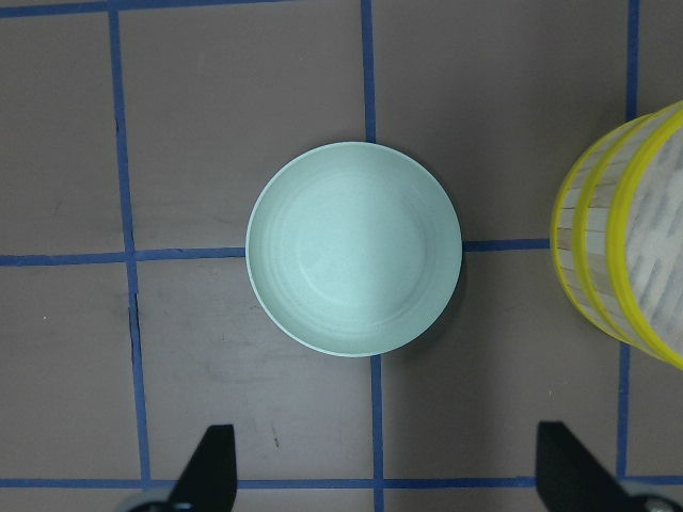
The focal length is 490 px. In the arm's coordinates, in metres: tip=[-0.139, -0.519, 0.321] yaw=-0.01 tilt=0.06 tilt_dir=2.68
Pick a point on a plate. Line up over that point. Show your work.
Plate: at (354, 246)
Going straight down, the gripper lands at: (374, 289)
Offset right in the image ≈ -0.018 m
Offset up in the image ≈ 0.042 m
Image right, in the arm's axes = (cos(yaw), sin(yaw)) = (cos(-0.01), sin(-0.01)) = (1.000, -0.010)
Image up, in the arm's axes = (-sin(yaw), cos(yaw)) = (0.010, 1.000)
Move = offset right × image right + offset up × image up = -0.018 × (1.000, -0.010) + 0.042 × (0.010, 1.000) = (-0.018, 0.042) m
New position = tip + move = (-0.139, -0.519) + (-0.018, 0.042) = (-0.157, -0.477) m
Length of the move = √((-0.018)² + 0.042²) = 0.046 m
Lined up before moving (within 0.02 m)? 0.046 ≥ 0.02, so no
